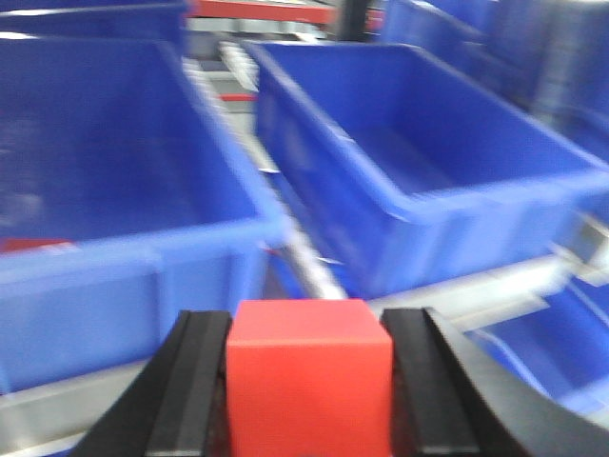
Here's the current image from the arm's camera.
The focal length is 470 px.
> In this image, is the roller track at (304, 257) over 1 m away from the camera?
no
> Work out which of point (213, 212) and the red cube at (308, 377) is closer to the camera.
the red cube at (308, 377)
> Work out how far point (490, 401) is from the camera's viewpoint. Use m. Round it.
0.07 m
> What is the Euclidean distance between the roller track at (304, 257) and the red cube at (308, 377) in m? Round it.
0.57 m
